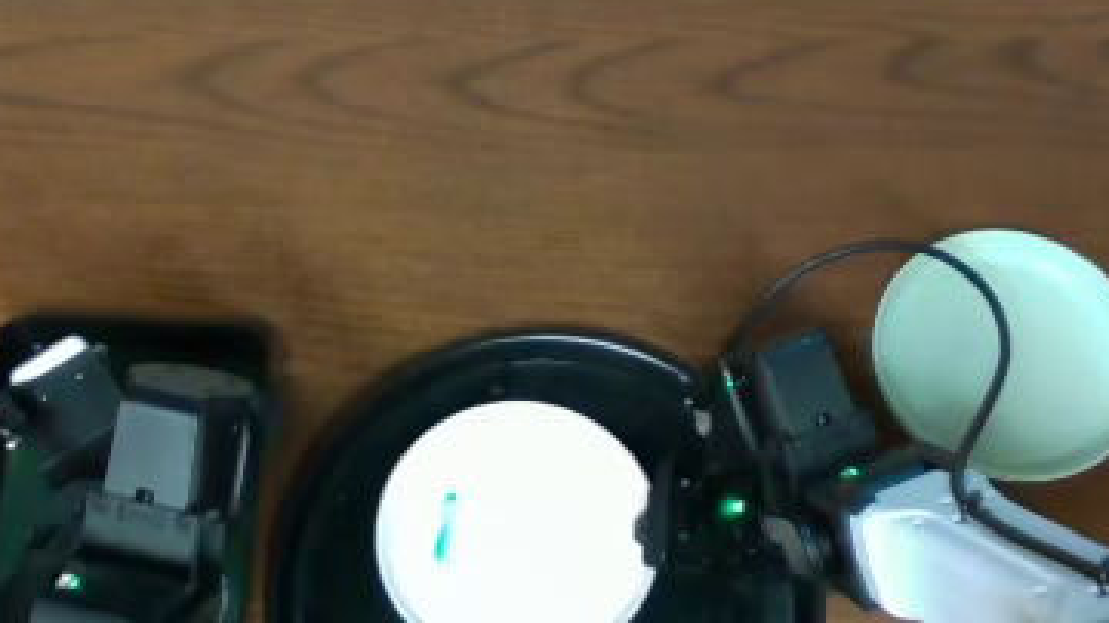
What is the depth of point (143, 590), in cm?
57.5
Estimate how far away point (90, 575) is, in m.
0.579
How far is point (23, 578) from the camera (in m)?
0.573
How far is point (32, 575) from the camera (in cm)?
57.4
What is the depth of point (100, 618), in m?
0.562
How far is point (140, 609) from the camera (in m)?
0.567
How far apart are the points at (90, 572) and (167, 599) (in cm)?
3.7
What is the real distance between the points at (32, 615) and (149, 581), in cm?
4.9
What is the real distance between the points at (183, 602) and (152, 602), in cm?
2.2
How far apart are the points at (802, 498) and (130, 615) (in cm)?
33.5
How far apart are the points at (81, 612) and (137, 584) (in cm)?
2.6
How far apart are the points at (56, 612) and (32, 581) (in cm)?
2.0
